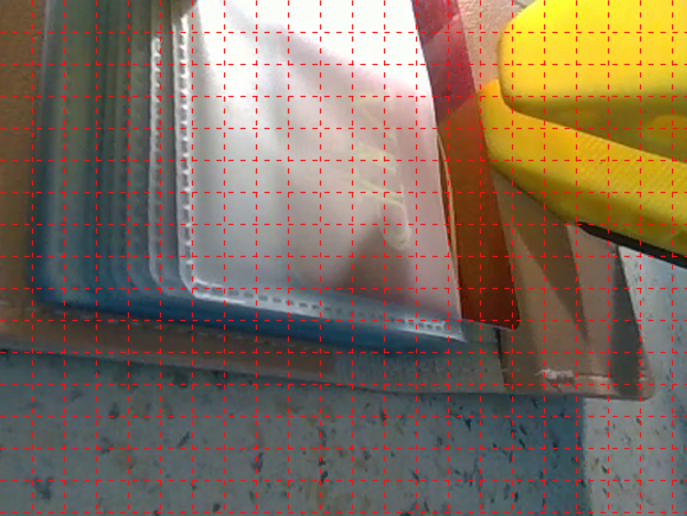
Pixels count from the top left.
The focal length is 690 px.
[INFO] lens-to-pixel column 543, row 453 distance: 14.6 centimetres
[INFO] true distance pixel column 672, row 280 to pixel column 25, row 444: 24.0 centimetres
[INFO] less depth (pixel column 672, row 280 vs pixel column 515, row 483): pixel column 515, row 483
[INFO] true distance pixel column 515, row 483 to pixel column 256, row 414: 6.5 centimetres
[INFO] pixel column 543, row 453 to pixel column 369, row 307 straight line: 7.2 centimetres
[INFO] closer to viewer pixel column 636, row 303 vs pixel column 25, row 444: pixel column 25, row 444
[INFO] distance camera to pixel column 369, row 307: 9.4 centimetres
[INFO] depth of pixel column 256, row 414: 9.2 centimetres
